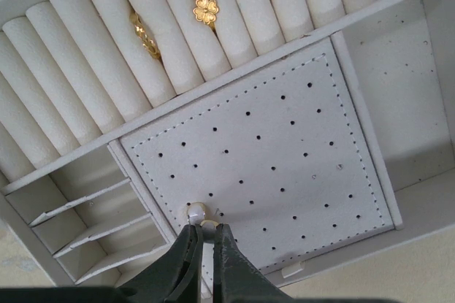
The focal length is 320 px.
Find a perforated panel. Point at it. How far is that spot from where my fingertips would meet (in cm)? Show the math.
Where the fingertips would meet: at (210, 231), depth ≈ 14.8 cm
Perforated panel: at (277, 146), depth ≈ 14.3 cm
Forward = object depth - fingertip depth = 14.3 - 14.8 = -0.5 cm
Right of the fingertips ≈ 3.1 cm
Down from the fingertips ≈ -3.9 cm
Straight-line distance = √(forward² + right² + down²) = √((-0.5)² + 3.1² + (-3.9)²) = 5.0 cm
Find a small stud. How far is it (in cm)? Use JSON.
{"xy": [199, 215], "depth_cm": 15.4}
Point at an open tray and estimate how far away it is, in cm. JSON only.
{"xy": [409, 116], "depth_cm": 16.6}
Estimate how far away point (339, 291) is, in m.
0.26
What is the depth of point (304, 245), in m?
0.16
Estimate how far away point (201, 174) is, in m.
0.15
